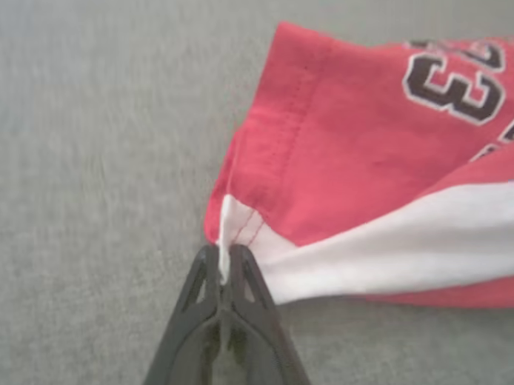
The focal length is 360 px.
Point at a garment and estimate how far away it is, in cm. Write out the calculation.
Location: (458, 172)
Edges: (451, 305), (452, 41)
Span in pixels = √((452 − 451)² + (305 − 41)²) = 264 px
Real span ≈ 8.4 cm
Distance = focal length × real span ÷ span in pixels = 360 × 8.4 ÷ 264 = 11.5 cm
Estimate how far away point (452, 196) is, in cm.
10.1
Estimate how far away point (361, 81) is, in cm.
10.8
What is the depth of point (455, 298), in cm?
11.0
